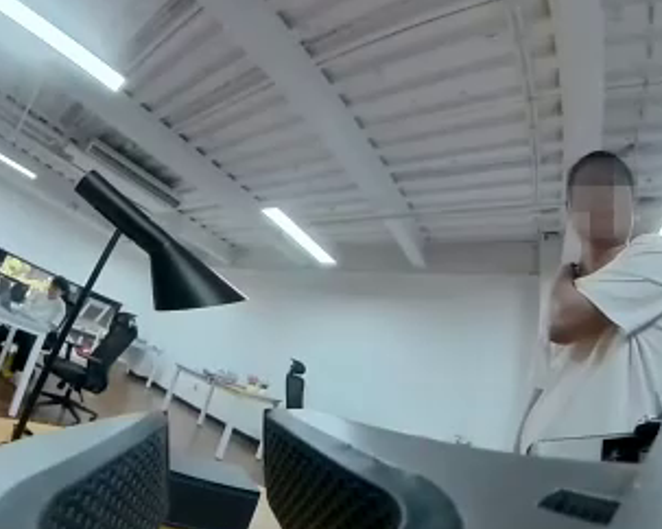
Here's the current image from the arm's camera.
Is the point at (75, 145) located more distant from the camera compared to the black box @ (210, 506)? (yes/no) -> Yes.
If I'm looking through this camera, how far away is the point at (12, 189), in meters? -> 3.452
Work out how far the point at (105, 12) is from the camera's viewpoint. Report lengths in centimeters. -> 165.6
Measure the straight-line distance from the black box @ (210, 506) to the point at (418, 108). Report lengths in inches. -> 106.0
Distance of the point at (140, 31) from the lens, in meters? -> 1.863
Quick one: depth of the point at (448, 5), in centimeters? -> 167.1
